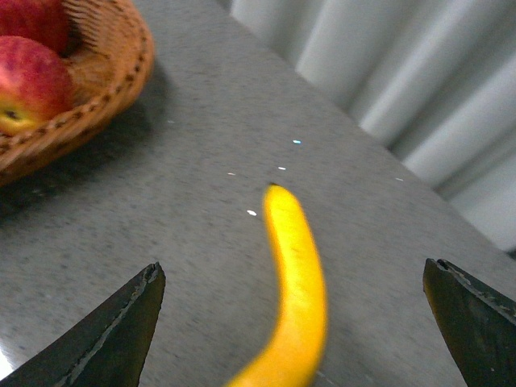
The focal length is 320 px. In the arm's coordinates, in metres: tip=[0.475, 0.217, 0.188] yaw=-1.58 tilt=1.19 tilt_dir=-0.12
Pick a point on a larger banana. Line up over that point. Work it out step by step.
Larger banana: at (287, 363)
Going straight down, the gripper lands at: (211, 362)
Gap right in the picture ≈ 0.045 m
Gap up in the picture ≈ -0.004 m
Picture right, in the arm's axes = (cos(yaw), sin(yaw)) = (cos(-1.58), sin(-1.58)) = (-0.009, -1.000)
Picture up, in the arm's axes = (-sin(yaw), cos(yaw)) = (1.000, -0.009)
Move = gap right · picture right + gap up · picture up = 0.045 · (-0.009, -1.000) + (-0.004) · (1.000, -0.009) = (-0.004, -0.045) m
Goal = tip + move = (0.475, 0.217) + (-0.004, -0.045) = (0.471, 0.172) m
Distance to move = √((-0.004)² + (-0.045)²) = 0.045 m
Lined up before the move (within 0.02 m)? 0.045 ≥ 0.02, so no
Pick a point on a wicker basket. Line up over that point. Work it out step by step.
Wicker basket: at (110, 60)
Going straight down, the gripper lands at: (211, 362)
Gap right in the picture ≈ -0.134 m
Gap up in the picture ≈ 0.263 m
Picture right, in the arm's axes = (cos(yaw), sin(yaw)) = (cos(-1.58), sin(-1.58)) = (-0.009, -1.000)
Picture up, in the arm's axes = (-sin(yaw), cos(yaw)) = (1.000, -0.009)
Move = gap right · picture right + gap up · picture up = -0.134 · (-0.009, -1.000) + 0.263 · (1.000, -0.009) = (0.264, 0.132) m
Goal = tip + move = (0.475, 0.217) + (0.264, 0.132) = (0.739, 0.349) m
Distance to move = √(0.264² + 0.132²) = 0.295 m
Lined up before the move (within 0.02 m)? 0.295 ≥ 0.02, so no
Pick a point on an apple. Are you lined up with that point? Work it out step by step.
Apple: at (36, 84)
Going straight down, the gripper lands at: (211, 362)
Gap right in the picture ≈ -0.148 m
Gap up in the picture ≈ 0.153 m
Picture right, in the arm's axes = (cos(yaw), sin(yaw)) = (cos(-1.58), sin(-1.58)) = (-0.009, -1.000)
Picture up, in the arm's axes = (-sin(yaw), cos(yaw)) = (1.000, -0.009)
Move = gap right · picture right + gap up · picture up = -0.148 · (-0.009, -1.000) + 0.153 · (1.000, -0.009) = (0.154, 0.147) m
Goal = tip + move = (0.475, 0.217) + (0.154, 0.147) = (0.629, 0.364) m
Distance to move = √(0.154² + 0.147²) = 0.213 m
Lined up (within 0.02 m)? 0.213 ≥ 0.02, so no
